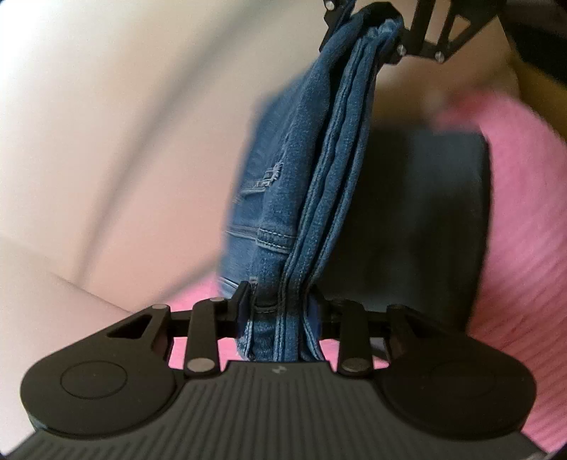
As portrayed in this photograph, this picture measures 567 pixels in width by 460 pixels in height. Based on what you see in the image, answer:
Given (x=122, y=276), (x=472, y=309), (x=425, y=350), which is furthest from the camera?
(x=122, y=276)

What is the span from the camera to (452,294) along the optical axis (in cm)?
26.4

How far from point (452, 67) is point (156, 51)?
0.492 m

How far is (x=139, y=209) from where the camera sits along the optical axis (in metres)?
0.546

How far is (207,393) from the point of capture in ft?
0.174

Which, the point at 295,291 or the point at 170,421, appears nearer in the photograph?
the point at 170,421

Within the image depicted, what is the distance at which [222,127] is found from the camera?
1.365ft

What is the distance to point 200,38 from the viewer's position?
0.962ft

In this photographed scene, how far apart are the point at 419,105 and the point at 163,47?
0.439m

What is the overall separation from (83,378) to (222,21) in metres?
0.412

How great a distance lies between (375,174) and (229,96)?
0.257 metres

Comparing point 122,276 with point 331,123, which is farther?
point 122,276

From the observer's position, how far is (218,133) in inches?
16.70

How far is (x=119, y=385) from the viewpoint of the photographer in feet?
0.158

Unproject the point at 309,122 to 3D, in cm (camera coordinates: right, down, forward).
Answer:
(1.4, -6.0, 13.3)

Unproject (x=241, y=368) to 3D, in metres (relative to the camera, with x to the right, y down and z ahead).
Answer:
(-0.011, 0.036, 0.064)

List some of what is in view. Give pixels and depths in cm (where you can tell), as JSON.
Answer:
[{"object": "folded jeans", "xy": [319, 170]}, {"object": "dark cloth", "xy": [408, 226], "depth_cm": 31.1}, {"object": "pink blanket", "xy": [525, 230]}]

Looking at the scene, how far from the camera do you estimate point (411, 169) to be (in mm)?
325
